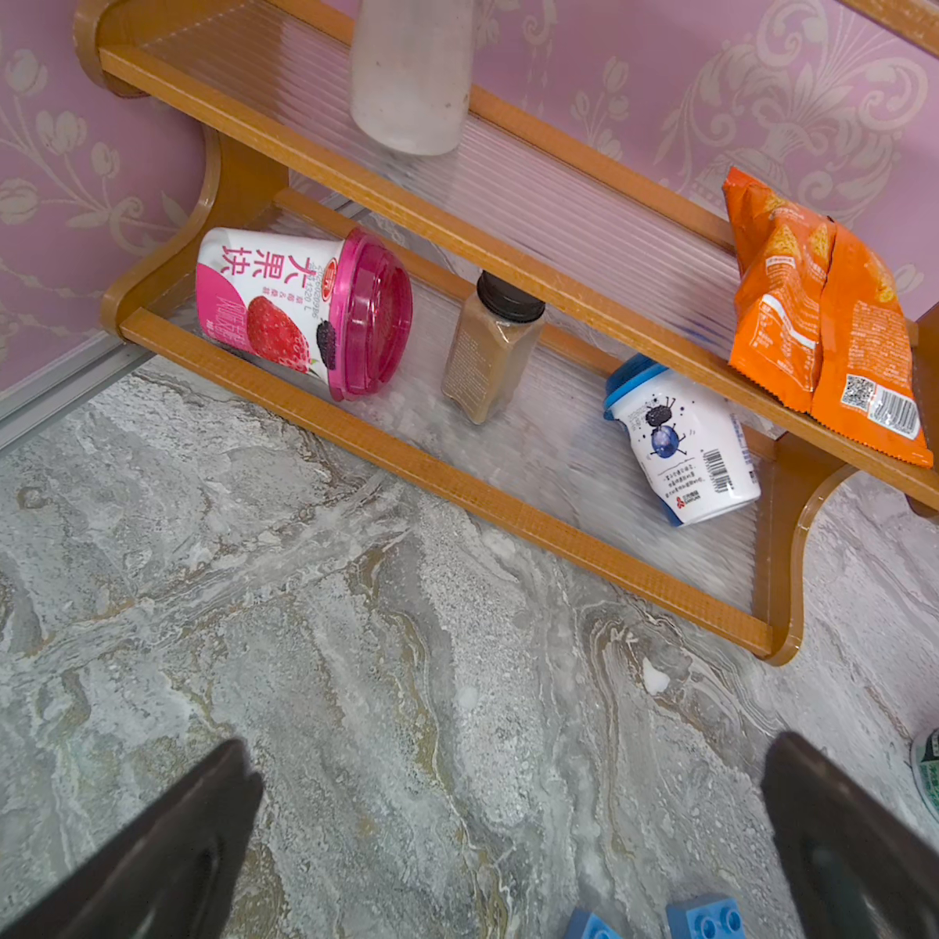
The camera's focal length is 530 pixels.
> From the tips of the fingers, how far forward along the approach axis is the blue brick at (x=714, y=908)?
82 mm
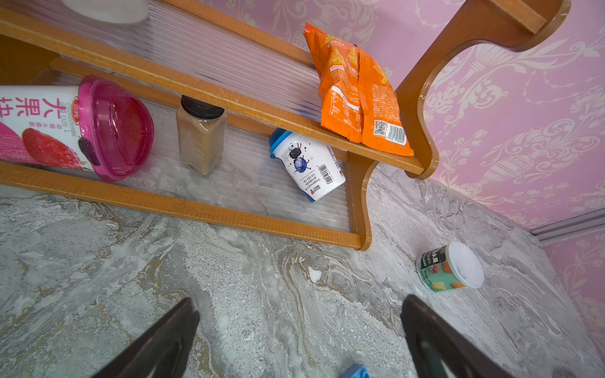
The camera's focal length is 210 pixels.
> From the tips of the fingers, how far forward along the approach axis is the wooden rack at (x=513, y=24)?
150 mm
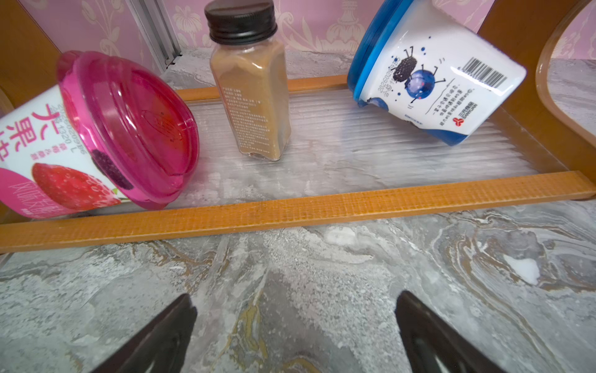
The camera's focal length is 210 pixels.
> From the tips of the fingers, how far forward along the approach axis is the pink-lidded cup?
51 mm
